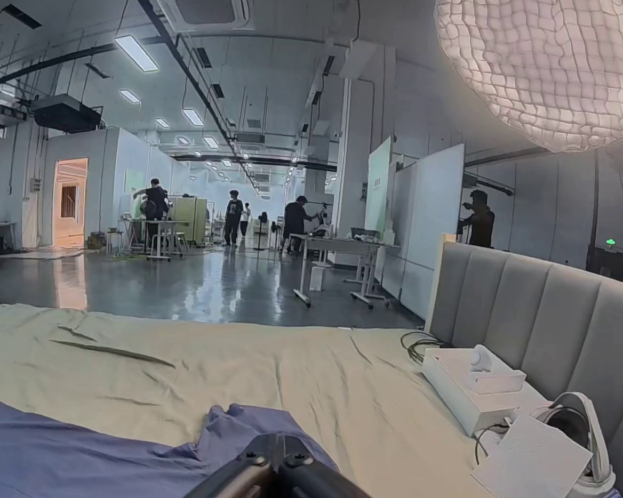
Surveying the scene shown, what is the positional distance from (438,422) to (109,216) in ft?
24.59

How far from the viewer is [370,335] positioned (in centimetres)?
101.0

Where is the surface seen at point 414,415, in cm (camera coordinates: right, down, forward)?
(22.0, 32.6, 53.4)

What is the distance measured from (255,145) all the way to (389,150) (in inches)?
169.62

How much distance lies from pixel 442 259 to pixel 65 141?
8532 mm

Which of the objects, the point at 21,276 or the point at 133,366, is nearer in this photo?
the point at 133,366

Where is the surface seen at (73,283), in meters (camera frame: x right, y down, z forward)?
(-3.063, 0.314, 3.109)

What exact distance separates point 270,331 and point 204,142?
24.425ft

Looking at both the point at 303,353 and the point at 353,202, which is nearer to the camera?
the point at 303,353

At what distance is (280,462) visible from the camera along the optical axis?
2.92 inches

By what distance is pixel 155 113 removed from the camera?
6.86m

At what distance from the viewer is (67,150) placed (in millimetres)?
5759

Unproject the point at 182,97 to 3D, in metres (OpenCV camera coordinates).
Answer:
(-3.018, -3.935, 6.649)

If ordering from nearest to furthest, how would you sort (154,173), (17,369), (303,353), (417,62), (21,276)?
(17,369), (303,353), (21,276), (417,62), (154,173)

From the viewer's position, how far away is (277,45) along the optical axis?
19.096 ft

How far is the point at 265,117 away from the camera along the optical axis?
291.15 inches

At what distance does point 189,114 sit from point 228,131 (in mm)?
1109

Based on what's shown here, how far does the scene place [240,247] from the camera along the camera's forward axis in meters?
6.71

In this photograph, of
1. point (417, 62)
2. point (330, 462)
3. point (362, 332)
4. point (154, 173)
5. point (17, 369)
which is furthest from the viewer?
point (154, 173)

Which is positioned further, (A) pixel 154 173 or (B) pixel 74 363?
(A) pixel 154 173

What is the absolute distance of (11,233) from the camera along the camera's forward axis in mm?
4815

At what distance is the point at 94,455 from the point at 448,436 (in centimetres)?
61.6

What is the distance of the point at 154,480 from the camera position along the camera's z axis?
28.1cm
